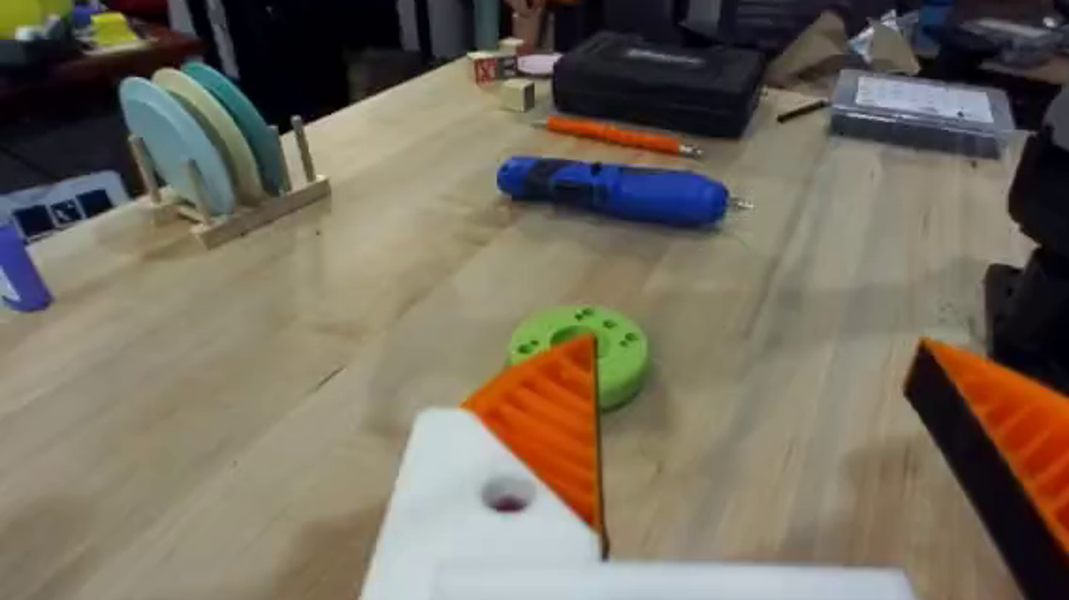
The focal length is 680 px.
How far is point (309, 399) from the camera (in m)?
0.410
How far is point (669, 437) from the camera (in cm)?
39.8
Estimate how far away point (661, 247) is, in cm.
57.3
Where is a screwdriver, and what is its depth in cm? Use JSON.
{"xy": [642, 194], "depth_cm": 58.2}
